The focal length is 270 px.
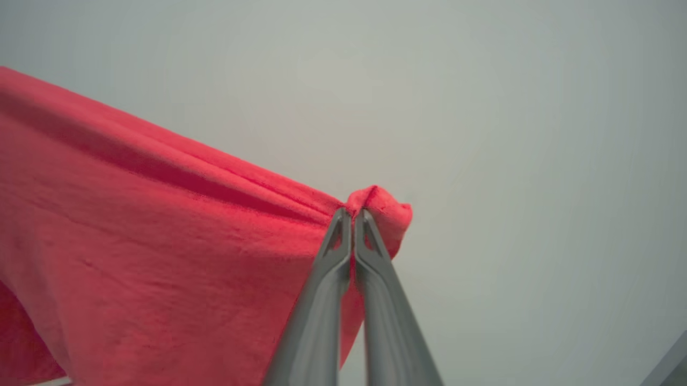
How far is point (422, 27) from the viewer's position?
0.369 meters

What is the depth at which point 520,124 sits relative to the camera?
0.352m

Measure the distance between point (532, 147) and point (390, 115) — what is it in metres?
0.198

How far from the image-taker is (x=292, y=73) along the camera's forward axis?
42.1cm

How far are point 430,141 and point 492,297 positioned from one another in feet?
0.867

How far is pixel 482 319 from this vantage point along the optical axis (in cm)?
42.9

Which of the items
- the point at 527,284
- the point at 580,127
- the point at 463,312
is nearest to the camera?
the point at 580,127

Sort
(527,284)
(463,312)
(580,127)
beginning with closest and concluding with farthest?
(580,127)
(527,284)
(463,312)

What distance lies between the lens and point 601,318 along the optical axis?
1.222 ft

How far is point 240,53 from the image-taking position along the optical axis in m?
0.434

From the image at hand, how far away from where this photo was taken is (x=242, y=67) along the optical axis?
44.0 cm

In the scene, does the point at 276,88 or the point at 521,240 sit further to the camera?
the point at 276,88

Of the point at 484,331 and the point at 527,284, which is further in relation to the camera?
the point at 484,331

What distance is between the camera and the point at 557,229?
356mm

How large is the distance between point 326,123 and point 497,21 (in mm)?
282

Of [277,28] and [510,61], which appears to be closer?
[510,61]

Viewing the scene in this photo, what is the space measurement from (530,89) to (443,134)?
126mm

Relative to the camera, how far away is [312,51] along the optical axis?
15.83 inches

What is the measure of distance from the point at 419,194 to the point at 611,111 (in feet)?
0.904

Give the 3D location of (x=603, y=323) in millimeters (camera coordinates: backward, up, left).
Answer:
(-373, -197, -392)

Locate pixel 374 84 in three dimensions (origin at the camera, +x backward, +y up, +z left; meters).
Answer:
(-0.392, 0.160, -0.049)

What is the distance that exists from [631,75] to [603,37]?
66 mm

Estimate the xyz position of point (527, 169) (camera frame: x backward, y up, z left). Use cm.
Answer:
(-35.4, 3.1, -25.4)
